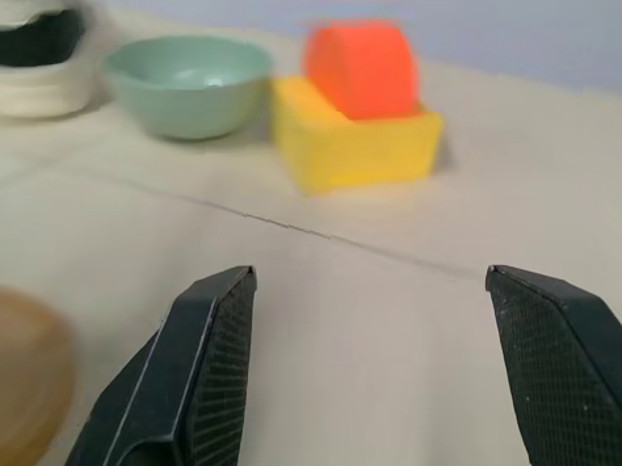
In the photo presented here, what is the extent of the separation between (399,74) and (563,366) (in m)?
0.311

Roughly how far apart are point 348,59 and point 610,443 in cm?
31.5

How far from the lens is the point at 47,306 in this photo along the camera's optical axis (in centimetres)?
26.6

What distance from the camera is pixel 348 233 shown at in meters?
0.333

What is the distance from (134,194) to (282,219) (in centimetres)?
10.6

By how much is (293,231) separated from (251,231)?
0.027m

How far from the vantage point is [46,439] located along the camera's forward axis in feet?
0.635

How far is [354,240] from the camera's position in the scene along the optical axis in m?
0.326

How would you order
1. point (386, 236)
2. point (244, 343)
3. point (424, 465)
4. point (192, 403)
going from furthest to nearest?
1. point (386, 236)
2. point (424, 465)
3. point (244, 343)
4. point (192, 403)

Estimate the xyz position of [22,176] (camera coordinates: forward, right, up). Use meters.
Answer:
(0.370, -0.203, 0.040)

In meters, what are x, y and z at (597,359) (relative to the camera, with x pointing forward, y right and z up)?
(0.064, 0.036, -0.016)

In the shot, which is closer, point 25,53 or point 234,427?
point 234,427

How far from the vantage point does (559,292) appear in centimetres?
7.8

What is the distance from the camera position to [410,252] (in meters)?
0.317

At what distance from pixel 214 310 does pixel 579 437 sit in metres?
0.052

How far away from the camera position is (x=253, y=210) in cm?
34.9

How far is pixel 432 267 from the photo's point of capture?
0.306m

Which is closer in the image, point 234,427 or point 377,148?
point 234,427

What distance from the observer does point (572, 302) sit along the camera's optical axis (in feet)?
0.243

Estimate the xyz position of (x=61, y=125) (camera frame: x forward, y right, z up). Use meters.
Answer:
(0.443, -0.210, 0.090)

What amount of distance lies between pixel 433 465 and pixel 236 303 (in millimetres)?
143

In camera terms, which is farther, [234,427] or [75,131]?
[75,131]

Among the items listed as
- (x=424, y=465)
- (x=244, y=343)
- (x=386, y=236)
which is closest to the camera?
(x=244, y=343)
